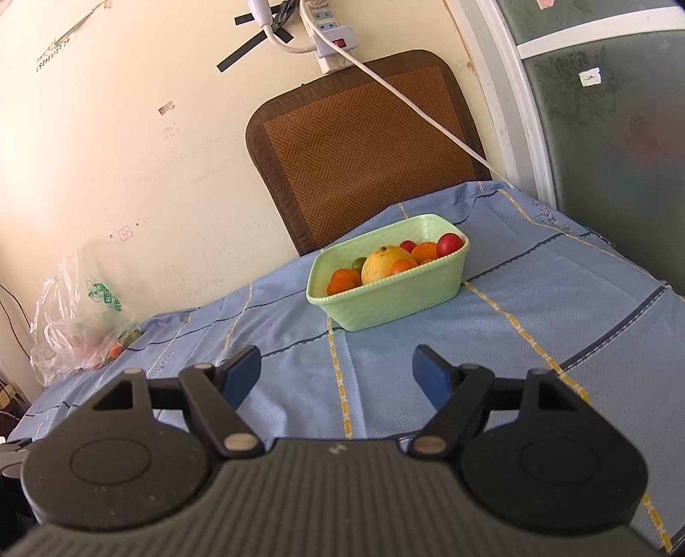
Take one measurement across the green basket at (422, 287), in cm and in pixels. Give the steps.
True size: about 16.1 cm
Opposite edges: (309, 301), (469, 245)
Size in pixels = sqrt((469 - 309)^2 + (301 - 245)^2) = 170 px
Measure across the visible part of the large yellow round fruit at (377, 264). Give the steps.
True size: about 5.3 cm
Opposite edges: (361, 274), (405, 250)
Size in pixels = sqrt((405 - 361)^2 + (274 - 250)^2) = 50 px
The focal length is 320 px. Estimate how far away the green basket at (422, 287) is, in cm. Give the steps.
Distance from the camera = focal length * true size / size in pixels = 320 * 16.1 / 170 = 30.3 cm
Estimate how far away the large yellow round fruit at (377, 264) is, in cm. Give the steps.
Distance from the camera = focal length * true size / size in pixels = 320 * 5.3 / 50 = 33.9 cm
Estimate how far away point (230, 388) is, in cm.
9.3
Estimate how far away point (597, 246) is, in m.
0.274
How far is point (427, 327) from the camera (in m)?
0.282
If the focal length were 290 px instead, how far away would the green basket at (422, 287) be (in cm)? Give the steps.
Distance from the camera = focal length * true size / size in pixels = 290 * 16.1 / 170 = 27.5 cm
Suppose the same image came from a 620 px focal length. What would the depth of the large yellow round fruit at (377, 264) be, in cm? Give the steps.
Distance from the camera = focal length * true size / size in pixels = 620 * 5.3 / 50 = 65.7 cm
